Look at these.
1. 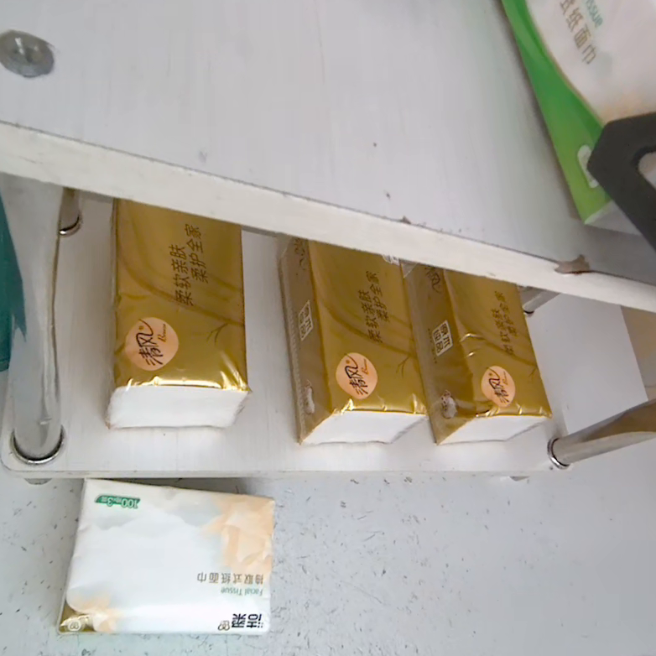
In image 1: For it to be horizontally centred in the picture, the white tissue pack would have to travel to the right.
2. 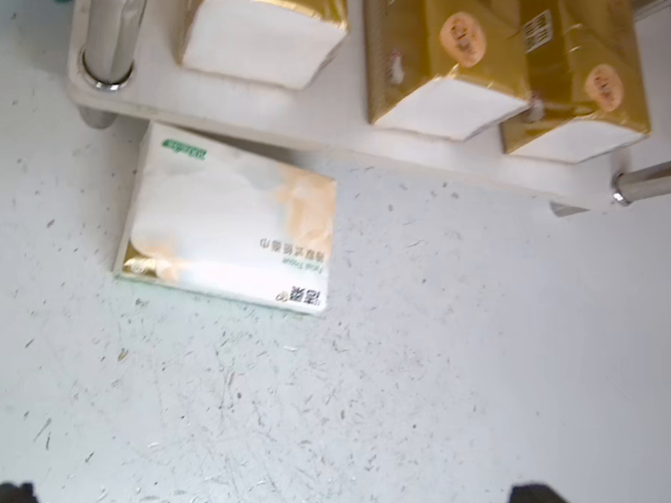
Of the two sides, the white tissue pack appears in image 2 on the left.
